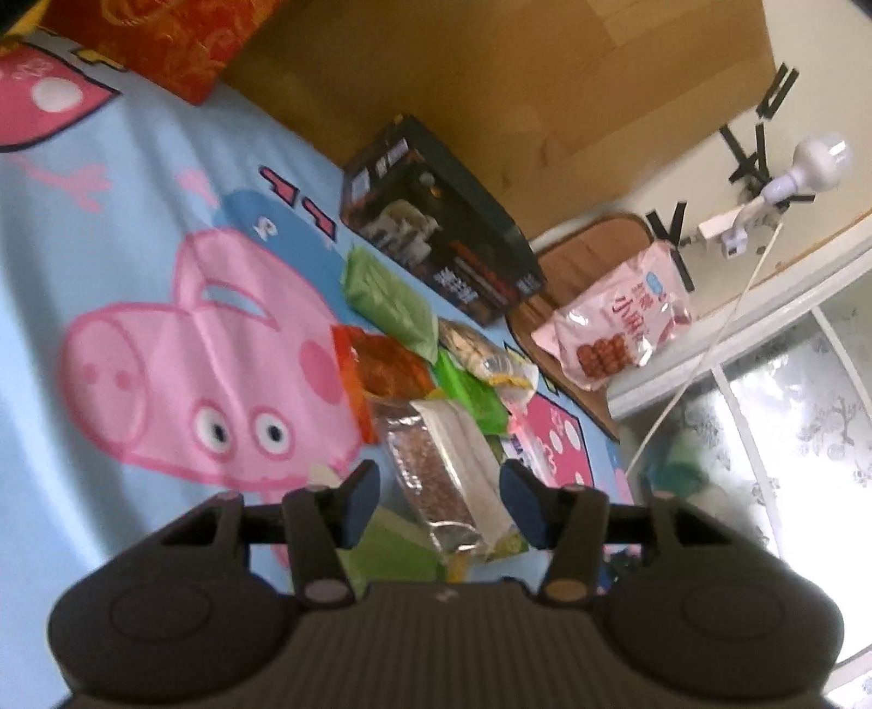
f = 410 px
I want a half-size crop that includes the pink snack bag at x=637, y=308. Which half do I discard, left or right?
Left
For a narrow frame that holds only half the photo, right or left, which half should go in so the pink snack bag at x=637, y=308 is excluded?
Left
